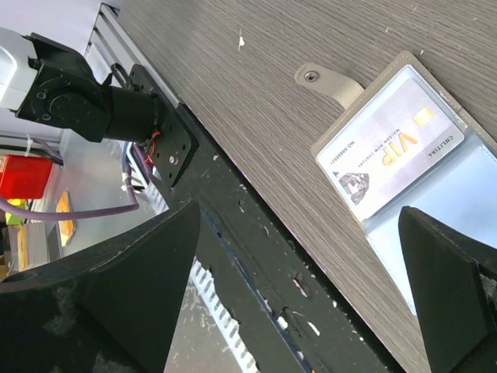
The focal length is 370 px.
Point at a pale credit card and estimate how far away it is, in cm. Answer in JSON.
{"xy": [401, 134], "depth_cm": 23.8}
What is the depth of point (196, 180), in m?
0.40
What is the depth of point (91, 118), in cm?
37.5
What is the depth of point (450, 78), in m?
0.23
